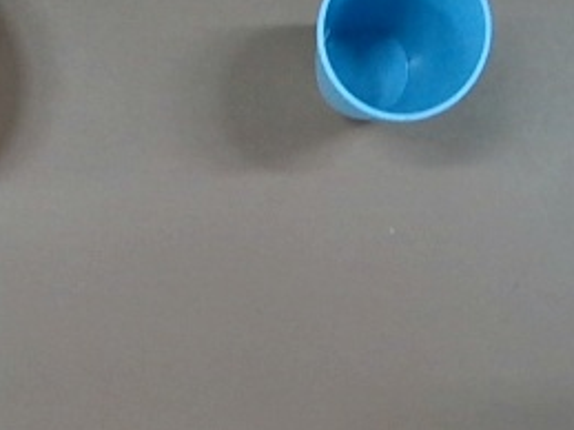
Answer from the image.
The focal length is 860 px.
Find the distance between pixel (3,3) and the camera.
about 512 mm
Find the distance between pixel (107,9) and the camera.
about 518 mm
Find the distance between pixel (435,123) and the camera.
about 538 mm
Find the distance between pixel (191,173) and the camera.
about 522 mm
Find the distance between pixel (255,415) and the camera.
about 523 mm
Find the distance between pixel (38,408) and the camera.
about 509 mm
